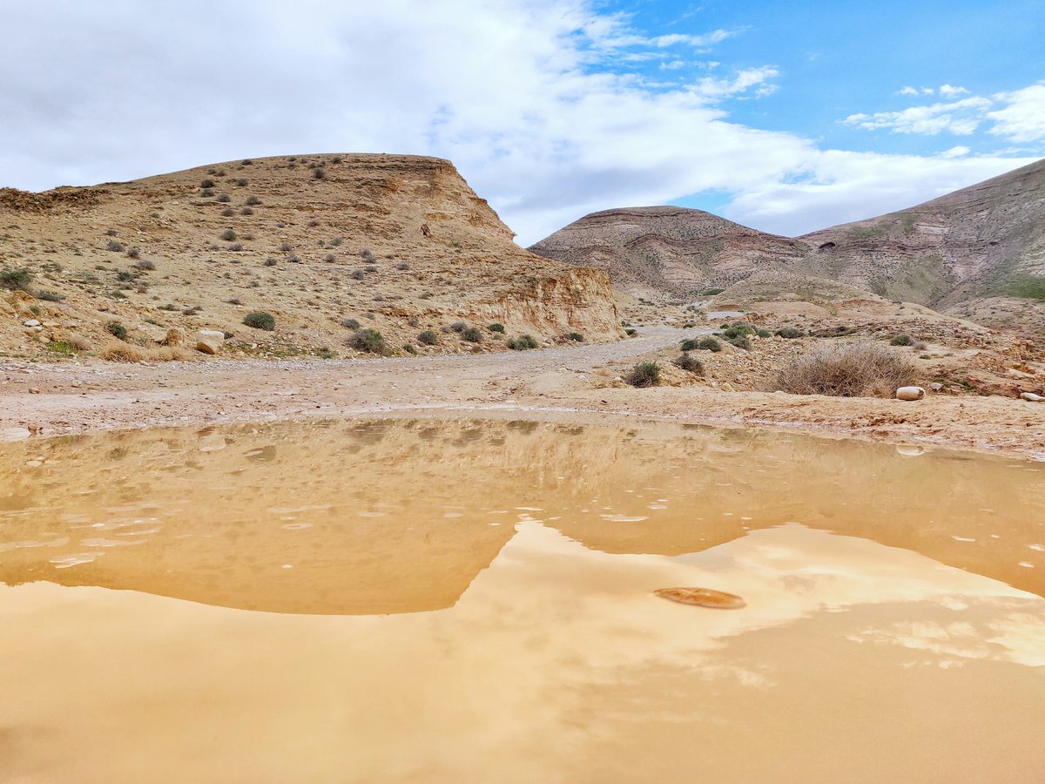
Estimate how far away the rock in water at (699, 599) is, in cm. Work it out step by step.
Opposite edges: (653, 592), (745, 602)
True span ≈ 36.2 cm
Span in pixels = √((745 − 653)² + (602 − 592)²) = 93 px
Focal length ≈ 610 px
Depth = focal length × true span / span in pixels = 610 × 36.2 / 93 = 237.4 cm
